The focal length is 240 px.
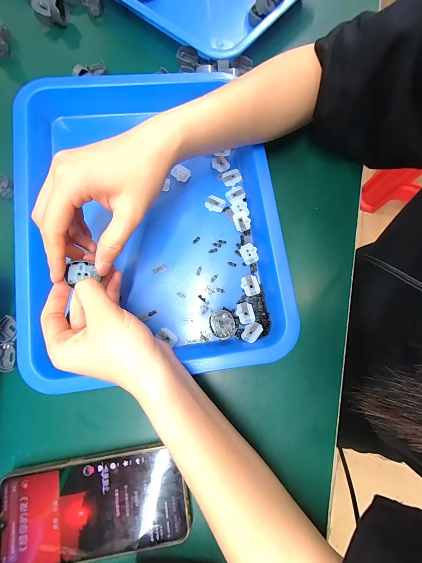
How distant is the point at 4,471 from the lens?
23.0cm

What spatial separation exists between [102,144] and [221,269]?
0.152 meters

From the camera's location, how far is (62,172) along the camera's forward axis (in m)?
0.159

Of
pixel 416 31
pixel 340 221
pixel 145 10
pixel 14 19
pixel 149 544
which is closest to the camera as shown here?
pixel 416 31

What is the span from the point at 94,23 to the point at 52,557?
637mm

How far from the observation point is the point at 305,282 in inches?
10.49

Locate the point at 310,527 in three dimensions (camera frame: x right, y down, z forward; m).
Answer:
(0.076, 0.190, 0.184)

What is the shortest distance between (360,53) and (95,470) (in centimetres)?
41.8

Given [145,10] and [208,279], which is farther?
[145,10]

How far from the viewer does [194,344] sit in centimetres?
24.3

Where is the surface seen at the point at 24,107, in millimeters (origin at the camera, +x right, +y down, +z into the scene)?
(-200, -187, 256)

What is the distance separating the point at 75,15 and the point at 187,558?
2.223 feet

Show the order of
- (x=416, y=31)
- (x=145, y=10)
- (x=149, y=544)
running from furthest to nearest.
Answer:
(x=145, y=10) → (x=149, y=544) → (x=416, y=31)

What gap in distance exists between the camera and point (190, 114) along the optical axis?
0.191 meters

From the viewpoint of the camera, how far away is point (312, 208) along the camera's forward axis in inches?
10.88

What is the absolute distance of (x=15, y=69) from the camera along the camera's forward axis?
1.144 ft

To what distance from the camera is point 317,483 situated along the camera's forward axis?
21.3cm

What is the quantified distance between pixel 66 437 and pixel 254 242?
0.275 m

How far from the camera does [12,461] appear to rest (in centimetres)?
23.3

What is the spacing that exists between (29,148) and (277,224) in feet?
0.904

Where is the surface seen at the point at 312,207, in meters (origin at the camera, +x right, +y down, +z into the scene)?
(0.118, -0.086, 0.277)

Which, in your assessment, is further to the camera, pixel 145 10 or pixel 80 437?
pixel 145 10
